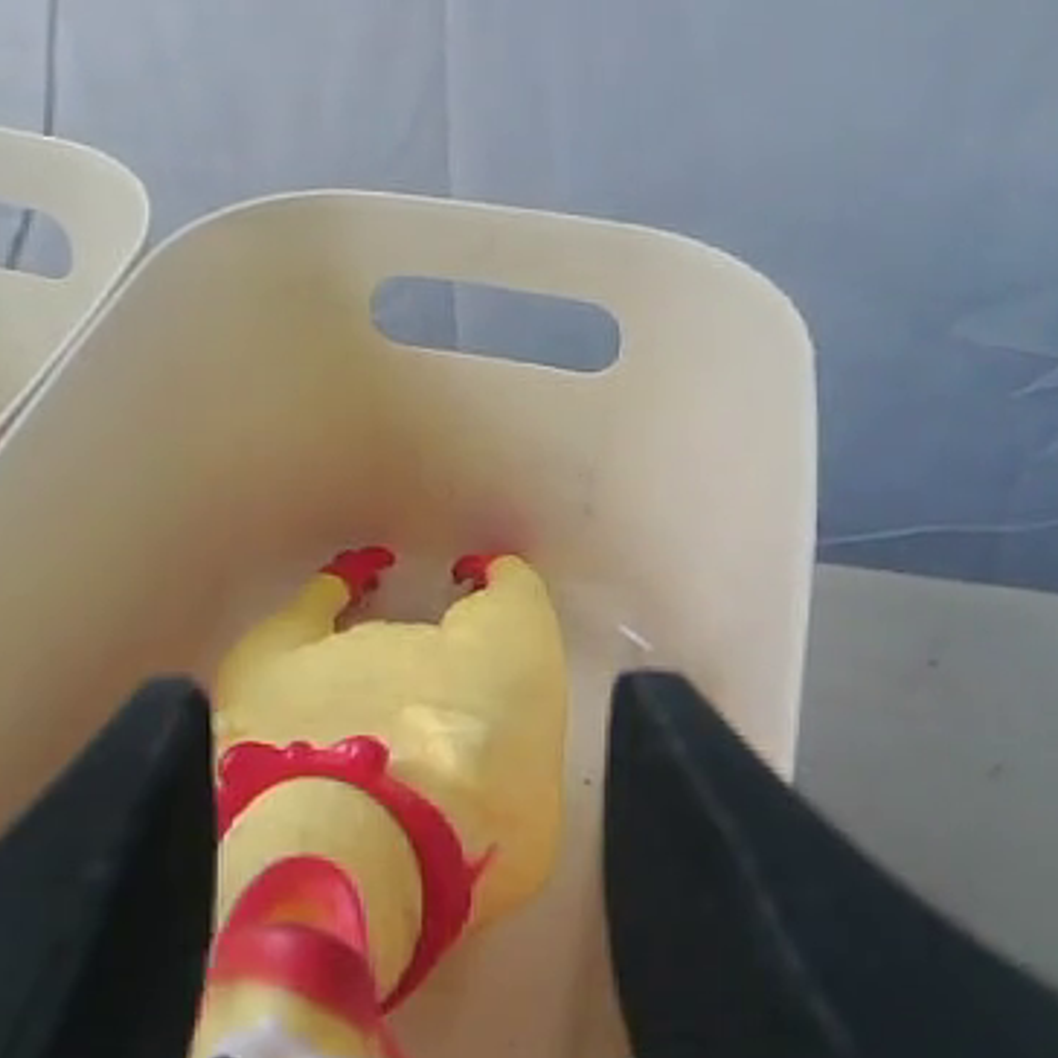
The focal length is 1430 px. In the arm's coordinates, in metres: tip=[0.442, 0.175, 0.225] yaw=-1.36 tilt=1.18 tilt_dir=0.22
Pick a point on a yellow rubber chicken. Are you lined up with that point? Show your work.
Yellow rubber chicken: at (393, 748)
Where the gripper would land if lowered straight down: (405, 963)
Offset right in the image ≈ -0.003 m
Offset up in the image ≈ 0.093 m
Image right, in the arm's axes = (cos(yaw), sin(yaw)) = (cos(-1.36), sin(-1.36)) = (0.209, -0.978)
Image up, in the arm's axes = (-sin(yaw), cos(yaw)) = (0.978, 0.209)
Move = offset right * image right + offset up * image up = -0.003 * (0.209, -0.978) + 0.093 * (0.978, 0.209) = (0.090, 0.022) m
New position = tip + move = (0.442, 0.175) + (0.090, 0.022) = (0.532, 0.197) m
Length of the move = sqrt(0.090^2 + 0.022^2) = 0.093 m
Lined up (within 0.02 m)? 0.093 >= 0.02, so no
